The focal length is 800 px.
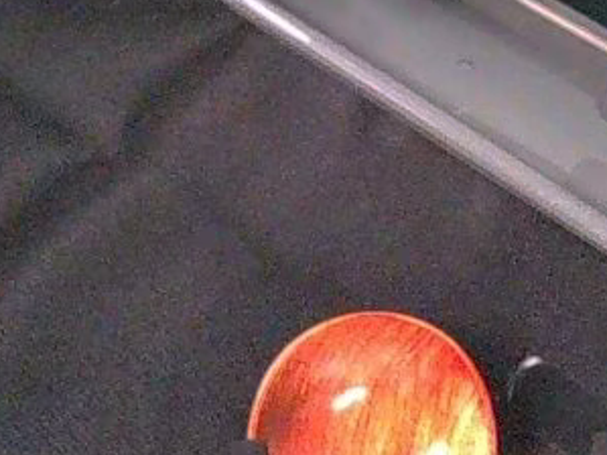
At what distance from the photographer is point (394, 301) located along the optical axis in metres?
0.24

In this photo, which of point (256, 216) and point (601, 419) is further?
point (256, 216)

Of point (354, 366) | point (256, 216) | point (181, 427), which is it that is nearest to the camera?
point (354, 366)

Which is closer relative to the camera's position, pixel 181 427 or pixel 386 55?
pixel 181 427

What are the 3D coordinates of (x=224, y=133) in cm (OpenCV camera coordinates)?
(-2.5, -3.1, 26.0)

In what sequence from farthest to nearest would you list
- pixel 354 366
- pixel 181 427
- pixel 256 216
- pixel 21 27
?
pixel 21 27
pixel 256 216
pixel 181 427
pixel 354 366

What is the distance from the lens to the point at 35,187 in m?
0.26

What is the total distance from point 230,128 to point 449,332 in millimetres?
95

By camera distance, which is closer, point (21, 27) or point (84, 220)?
point (84, 220)

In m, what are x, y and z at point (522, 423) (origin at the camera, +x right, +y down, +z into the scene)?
(0.061, 0.054, 0.222)

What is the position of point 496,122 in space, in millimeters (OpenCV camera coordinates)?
(62, -34, 251)

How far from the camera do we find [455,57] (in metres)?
0.26

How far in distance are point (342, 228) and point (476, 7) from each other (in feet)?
0.30

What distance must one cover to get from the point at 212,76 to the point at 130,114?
0.03 metres

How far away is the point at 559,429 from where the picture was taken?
8.68 inches

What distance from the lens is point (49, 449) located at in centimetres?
22.8

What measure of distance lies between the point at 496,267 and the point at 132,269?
0.11 metres

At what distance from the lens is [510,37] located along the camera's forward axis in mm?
261

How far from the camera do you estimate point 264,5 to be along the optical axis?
256mm

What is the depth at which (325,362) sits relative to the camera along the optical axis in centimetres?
20.4

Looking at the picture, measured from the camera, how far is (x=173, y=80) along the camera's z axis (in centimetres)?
26.8

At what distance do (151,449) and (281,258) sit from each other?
0.209ft
